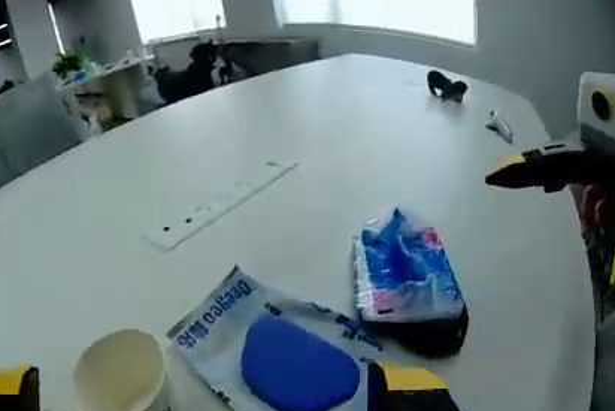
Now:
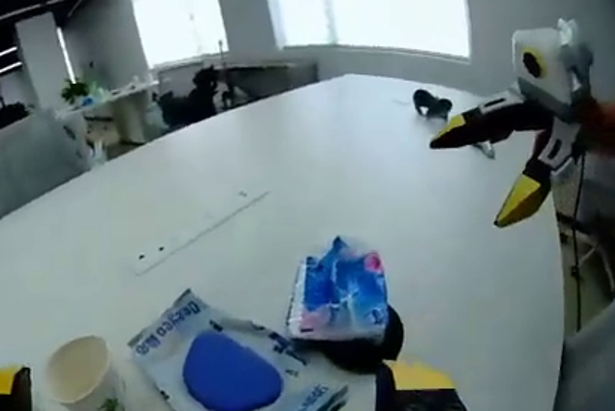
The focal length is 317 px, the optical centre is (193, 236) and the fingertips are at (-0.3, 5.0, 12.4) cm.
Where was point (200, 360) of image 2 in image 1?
[261, 352]
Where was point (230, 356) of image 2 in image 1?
[296, 345]
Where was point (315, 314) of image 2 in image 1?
[393, 293]
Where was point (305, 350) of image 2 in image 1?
[377, 335]
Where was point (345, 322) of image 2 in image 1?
[427, 300]
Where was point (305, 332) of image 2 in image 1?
[383, 314]
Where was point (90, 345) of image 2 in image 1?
[138, 344]
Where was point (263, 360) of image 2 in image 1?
[335, 348]
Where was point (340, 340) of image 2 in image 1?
[421, 321]
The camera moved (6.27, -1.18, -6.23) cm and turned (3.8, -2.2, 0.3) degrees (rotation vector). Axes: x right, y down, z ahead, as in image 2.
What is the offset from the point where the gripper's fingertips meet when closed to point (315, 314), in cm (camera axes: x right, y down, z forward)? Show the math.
Match in image 1: (393, 293)
Lens distortion: too large to triangulate
Depth ≈ 27.7 cm
Right of the camera ≈ 11.5 cm
Down from the camera ≈ 7.4 cm
Offset = (right, down, depth) - fingertips = (11.5, 7.4, 27.7) - (-0.3, 5.0, 12.4) = (11.8, 2.4, 15.3) cm
If I closed now, would that point be between the fingertips? no
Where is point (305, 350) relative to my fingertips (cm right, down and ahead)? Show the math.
Match in image 1: (377, 335)
Lens distortion: too large to triangulate
Depth ≈ 29.3 cm
Right of the camera ≈ 11.3 cm
Down from the camera ≈ 11.6 cm
Offset = (right, down, depth) - fingertips = (11.3, 11.6, 29.3) - (-0.3, 5.0, 12.4) = (11.6, 6.6, 16.9) cm
If I closed now, would that point be between the fingertips? no
